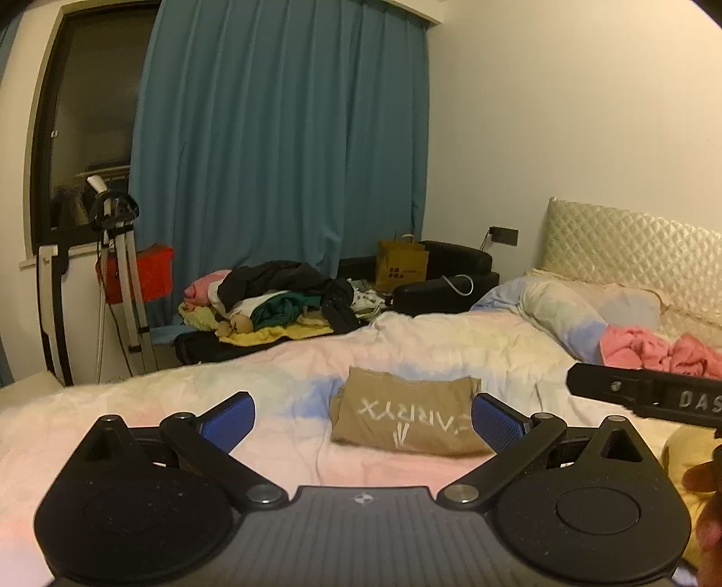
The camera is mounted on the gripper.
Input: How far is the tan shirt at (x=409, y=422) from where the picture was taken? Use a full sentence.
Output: The tan shirt at (x=409, y=422) lies at roughly 57.7 centimeters from the camera.
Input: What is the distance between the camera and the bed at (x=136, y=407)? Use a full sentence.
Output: The estimated depth of the bed at (x=136, y=407) from the camera is 54.8 centimeters.
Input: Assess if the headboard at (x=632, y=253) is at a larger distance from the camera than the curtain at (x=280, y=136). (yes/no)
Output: No.
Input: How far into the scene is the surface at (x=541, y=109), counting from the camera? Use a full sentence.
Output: The estimated depth of the surface at (x=541, y=109) from the camera is 140.5 centimeters.
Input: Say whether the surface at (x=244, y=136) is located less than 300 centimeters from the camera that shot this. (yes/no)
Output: Yes.
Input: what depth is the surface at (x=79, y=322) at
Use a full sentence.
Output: Relative to the camera, the surface at (x=79, y=322) sits at a depth of 125.9 centimeters.
